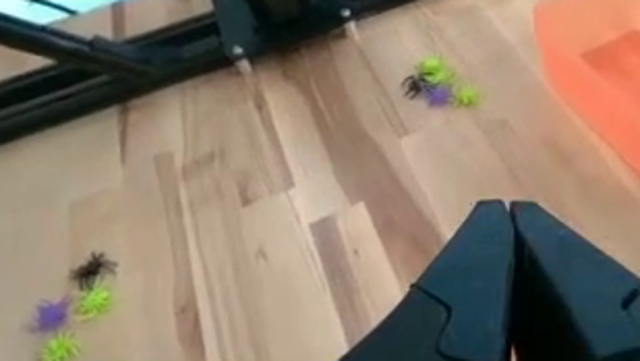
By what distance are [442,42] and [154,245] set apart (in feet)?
1.00

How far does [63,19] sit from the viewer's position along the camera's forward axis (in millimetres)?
807

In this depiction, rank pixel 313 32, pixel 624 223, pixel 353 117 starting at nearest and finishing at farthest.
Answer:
pixel 624 223 < pixel 353 117 < pixel 313 32

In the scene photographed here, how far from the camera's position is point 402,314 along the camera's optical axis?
0.07 m

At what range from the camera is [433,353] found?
0.06 meters

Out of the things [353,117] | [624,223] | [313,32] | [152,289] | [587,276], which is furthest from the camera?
[313,32]

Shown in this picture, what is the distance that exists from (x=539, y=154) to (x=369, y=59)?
0.20 m

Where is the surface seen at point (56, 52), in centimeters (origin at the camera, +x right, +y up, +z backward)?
(-22.5, 11.3, -63.2)

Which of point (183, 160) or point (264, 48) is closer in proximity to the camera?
point (183, 160)

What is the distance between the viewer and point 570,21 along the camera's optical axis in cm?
54.1

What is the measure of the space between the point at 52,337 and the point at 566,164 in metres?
0.38

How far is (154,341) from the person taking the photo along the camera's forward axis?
1.613 ft

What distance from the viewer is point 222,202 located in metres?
0.56

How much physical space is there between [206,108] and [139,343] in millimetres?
228

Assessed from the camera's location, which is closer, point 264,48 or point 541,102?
point 541,102

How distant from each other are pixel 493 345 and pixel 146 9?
773mm

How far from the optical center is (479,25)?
62.2 cm

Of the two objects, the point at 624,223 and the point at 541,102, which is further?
the point at 541,102

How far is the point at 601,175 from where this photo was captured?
47.4 cm

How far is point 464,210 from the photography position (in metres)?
0.49

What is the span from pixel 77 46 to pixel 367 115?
26.6cm

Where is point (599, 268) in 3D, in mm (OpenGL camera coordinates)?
(33, -11, -76)

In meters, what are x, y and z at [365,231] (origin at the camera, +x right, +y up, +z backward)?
(0.035, -0.037, -0.501)
